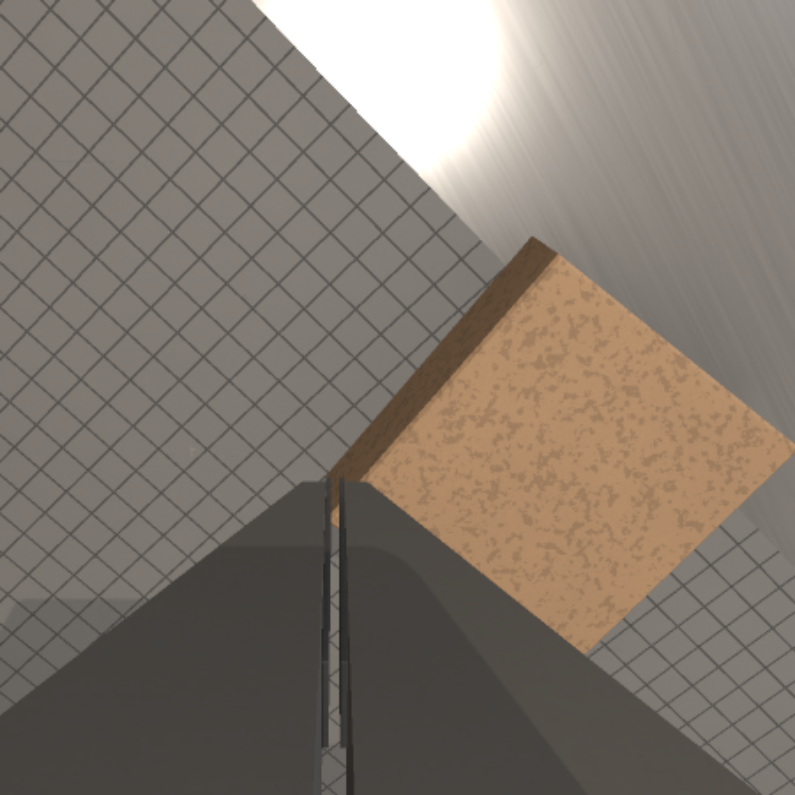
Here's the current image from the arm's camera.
- Fingertips to pixel (744, 552), what's the distance?
- 15.6 centimeters.
- In the wrist-mounted camera's picture, how far above or below the tool's aim does pixel (569, 9) appear?
- Up: 7.2 centimeters.
- Along the approach axis only, how far from the fingertips to the box at pixel (564, 447)?
- 6.7 centimeters.
- Estimate the sideways and vertical offset of pixel (23, 152) from the gripper's line of sight.
- Left: 7.5 centimeters, then up: 4.0 centimeters.
